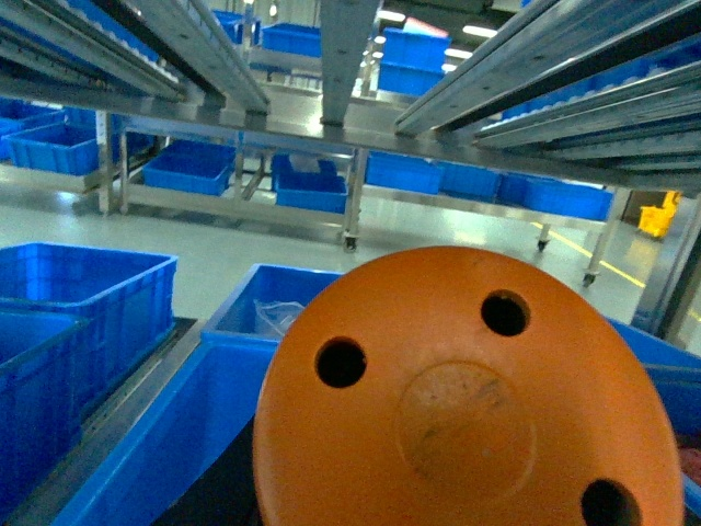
Q: Of the spot at pixel (x=426, y=114) and the spot at pixel (x=609, y=509), which one is farther from the camera?
A: Farther: the spot at pixel (x=426, y=114)
Q: Checking: how far is the spot at pixel (x=108, y=58) from my camera right now? No need to be exact.
A: The spot at pixel (x=108, y=58) sits about 541 millimeters away.
Q: What's farther from the viewpoint: the spot at pixel (x=141, y=298) or the spot at pixel (x=589, y=449)?
A: I think the spot at pixel (x=141, y=298).
Q: Along the viewing direction, how far away is the spot at pixel (x=276, y=102)? No need to be exact.
A: About 806 millimeters from the camera.
Q: how far away is the spot at pixel (x=234, y=121) from the camera in this shot
No need to be exact.
A: That's 799 millimeters.
Q: How far apart are the spot at pixel (x=141, y=298) and the spot at pixel (x=234, y=121) in real space, point to point? No need to be exact.
A: That's roughly 363 millimeters.
Q: Now find how far the spot at pixel (x=108, y=58) is from the spot at pixel (x=589, y=449). No need to be exact.
A: I get 656 millimeters.
